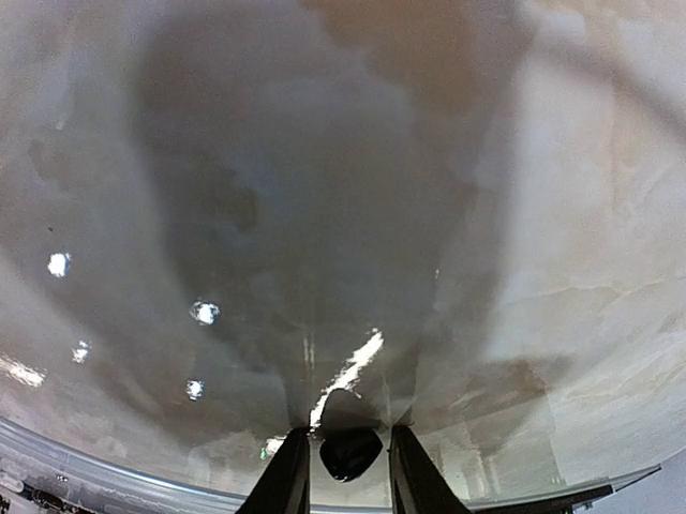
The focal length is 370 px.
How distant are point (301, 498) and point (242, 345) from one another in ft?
0.136

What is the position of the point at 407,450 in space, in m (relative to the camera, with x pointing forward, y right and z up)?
(0.077, 0.015, -0.046)

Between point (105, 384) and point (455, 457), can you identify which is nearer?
point (105, 384)

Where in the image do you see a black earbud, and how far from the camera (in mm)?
[348,455], 87 mm

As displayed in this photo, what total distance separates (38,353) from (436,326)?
4.00 inches

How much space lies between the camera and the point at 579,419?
0.337 ft

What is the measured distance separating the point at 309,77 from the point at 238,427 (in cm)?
9.2

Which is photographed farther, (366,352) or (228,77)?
(366,352)

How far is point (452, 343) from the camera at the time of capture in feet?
0.217

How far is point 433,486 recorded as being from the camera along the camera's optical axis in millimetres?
62

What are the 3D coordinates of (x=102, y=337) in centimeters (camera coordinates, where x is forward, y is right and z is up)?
(6.6, -5.2, -1.8)

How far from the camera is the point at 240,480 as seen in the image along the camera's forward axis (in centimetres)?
13.3

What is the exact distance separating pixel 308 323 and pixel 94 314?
1.72 inches

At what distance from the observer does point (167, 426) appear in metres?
0.095

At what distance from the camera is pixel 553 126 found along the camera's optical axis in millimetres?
39

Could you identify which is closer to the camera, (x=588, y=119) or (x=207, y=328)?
(x=588, y=119)

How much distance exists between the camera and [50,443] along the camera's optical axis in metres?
0.134

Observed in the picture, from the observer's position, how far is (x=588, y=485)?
22.9 centimetres
